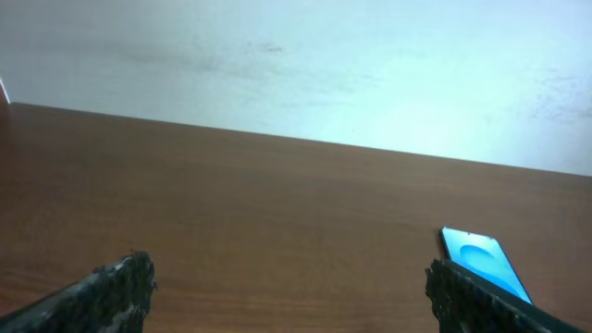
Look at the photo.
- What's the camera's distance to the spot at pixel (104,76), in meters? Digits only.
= 0.584
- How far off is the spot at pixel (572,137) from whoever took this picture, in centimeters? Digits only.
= 62.6
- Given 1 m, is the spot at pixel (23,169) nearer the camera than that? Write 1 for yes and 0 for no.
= 1
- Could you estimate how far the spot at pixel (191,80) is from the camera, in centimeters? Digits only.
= 58.5
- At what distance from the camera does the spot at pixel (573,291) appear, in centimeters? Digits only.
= 35.4
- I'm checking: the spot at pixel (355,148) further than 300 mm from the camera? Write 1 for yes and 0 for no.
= 1
